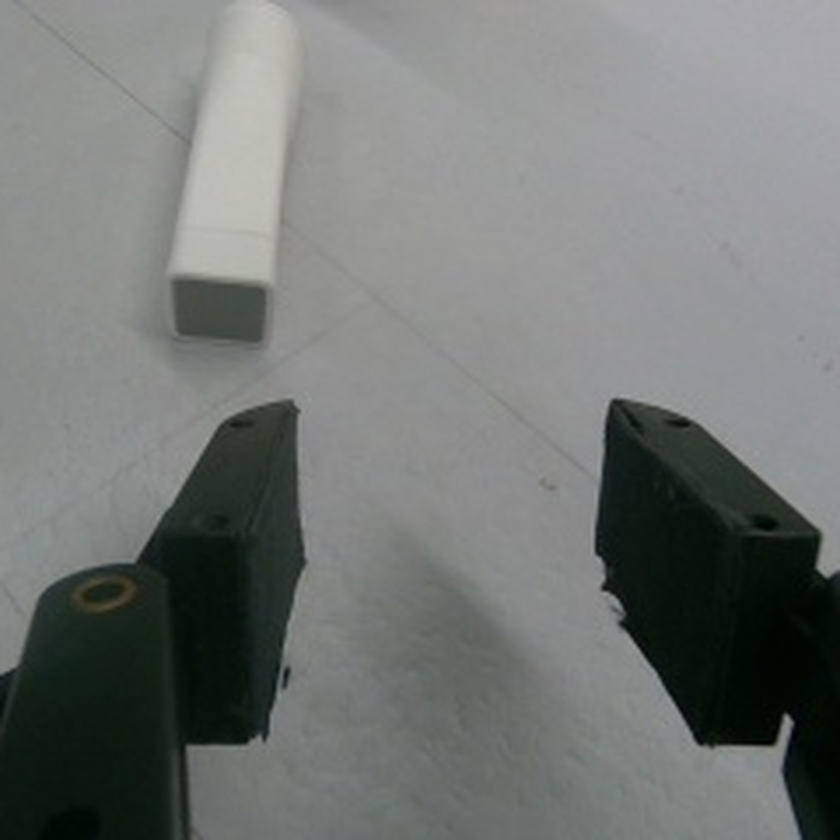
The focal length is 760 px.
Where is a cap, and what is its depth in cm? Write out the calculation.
Pixel: (243, 159)
Edges: (191, 164), (281, 175)
Apparent span = sqrt((281 - 191)**2 + (175 - 164)**2) = 91 px
Real span ~ 1.8 cm
Distance = focal length * real span / apparent span = 760 * 1.8 / 91 = 15.0 cm
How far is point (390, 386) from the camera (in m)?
0.15
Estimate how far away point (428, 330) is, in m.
0.17
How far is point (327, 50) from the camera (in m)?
0.22
